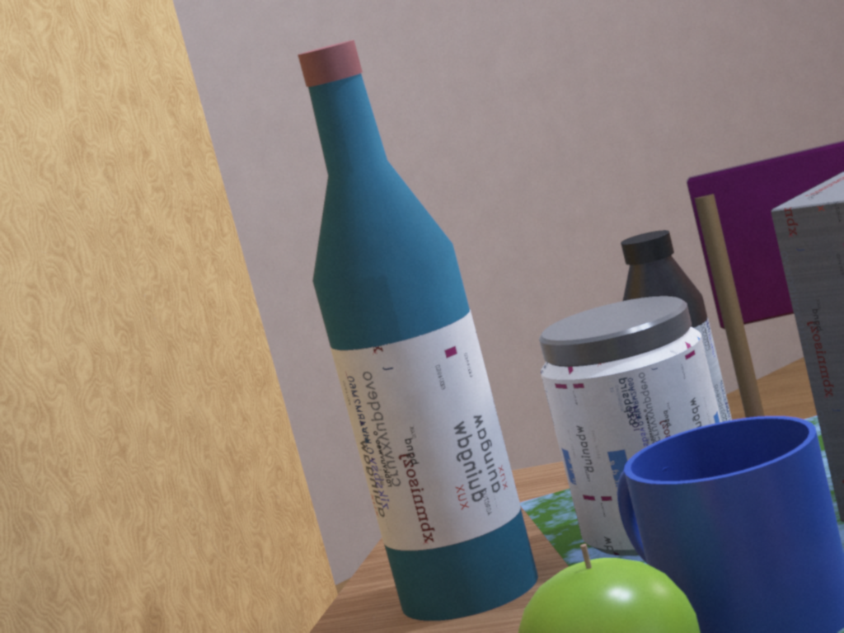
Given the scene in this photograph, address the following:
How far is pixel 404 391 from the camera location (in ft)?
3.107

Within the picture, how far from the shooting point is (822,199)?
92.4cm

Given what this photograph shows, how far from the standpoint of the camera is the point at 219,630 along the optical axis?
43.16 inches

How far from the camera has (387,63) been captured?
4.165 metres

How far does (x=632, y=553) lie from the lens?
3.254 feet

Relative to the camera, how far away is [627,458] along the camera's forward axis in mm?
974

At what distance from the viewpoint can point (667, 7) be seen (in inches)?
184.07

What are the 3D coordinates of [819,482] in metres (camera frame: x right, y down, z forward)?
(0.176, 0.073, 0.824)

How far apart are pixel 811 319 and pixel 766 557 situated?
171 mm

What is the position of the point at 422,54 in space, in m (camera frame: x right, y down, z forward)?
(0.001, -0.593, 4.223)

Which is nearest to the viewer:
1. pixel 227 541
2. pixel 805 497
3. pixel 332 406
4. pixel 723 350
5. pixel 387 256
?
pixel 805 497

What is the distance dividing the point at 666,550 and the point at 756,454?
0.084 meters

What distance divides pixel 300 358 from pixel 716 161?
1.357 metres

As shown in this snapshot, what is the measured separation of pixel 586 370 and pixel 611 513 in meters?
0.079

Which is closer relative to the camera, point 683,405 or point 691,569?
point 691,569

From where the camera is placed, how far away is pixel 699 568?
32.15 inches
